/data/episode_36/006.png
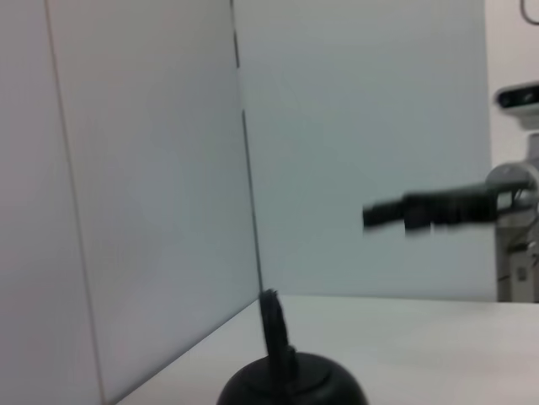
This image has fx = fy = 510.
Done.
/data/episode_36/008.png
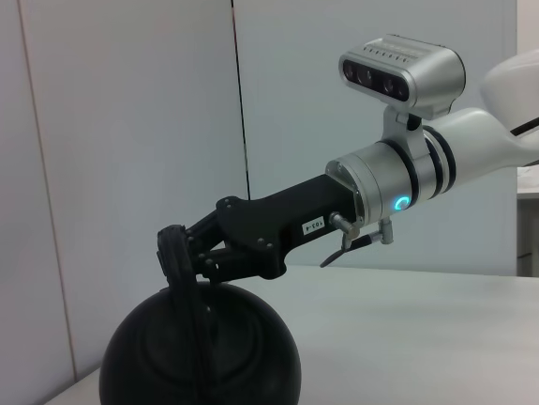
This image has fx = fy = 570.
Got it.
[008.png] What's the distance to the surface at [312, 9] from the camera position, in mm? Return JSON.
{"value_mm": 817}
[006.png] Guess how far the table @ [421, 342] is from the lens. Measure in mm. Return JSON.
{"value_mm": 674}
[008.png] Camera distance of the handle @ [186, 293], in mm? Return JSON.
{"value_mm": 347}
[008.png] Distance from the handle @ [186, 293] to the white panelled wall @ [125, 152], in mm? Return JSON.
{"value_mm": 348}
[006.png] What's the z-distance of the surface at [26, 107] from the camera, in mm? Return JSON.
{"value_mm": 516}
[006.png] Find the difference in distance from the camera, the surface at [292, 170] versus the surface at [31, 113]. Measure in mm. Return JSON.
{"value_mm": 363}
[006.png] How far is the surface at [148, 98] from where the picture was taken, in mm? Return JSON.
{"value_mm": 680}
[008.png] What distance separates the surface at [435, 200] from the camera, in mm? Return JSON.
{"value_mm": 811}
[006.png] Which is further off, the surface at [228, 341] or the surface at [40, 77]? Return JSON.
{"value": "surface at [228, 341]"}
